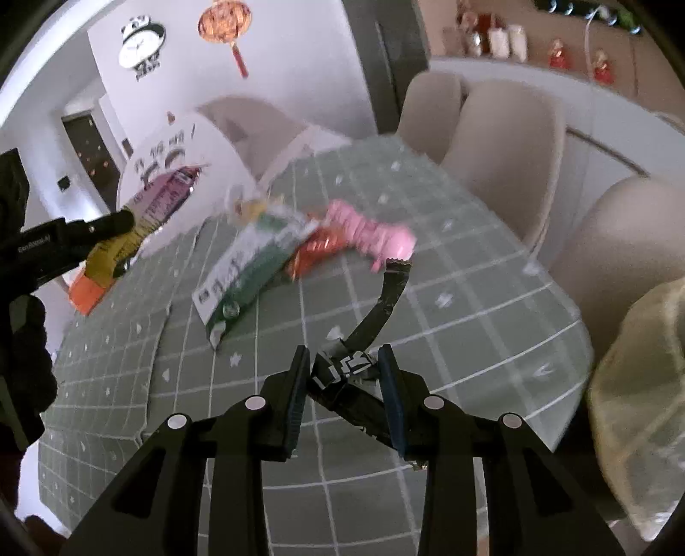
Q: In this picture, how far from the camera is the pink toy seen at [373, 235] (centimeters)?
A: 25.0 centimeters or so.
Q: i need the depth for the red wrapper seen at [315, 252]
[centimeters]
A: Looks like 27.1 centimeters.
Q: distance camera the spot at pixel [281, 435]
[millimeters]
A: Roughly 65 millimeters.
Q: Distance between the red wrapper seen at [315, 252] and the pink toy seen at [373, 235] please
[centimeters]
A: ~6.3 centimeters
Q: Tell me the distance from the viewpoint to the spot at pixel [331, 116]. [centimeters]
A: The spot at pixel [331, 116] sits about 173.6 centimeters away.
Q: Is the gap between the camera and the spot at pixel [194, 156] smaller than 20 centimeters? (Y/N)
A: N.
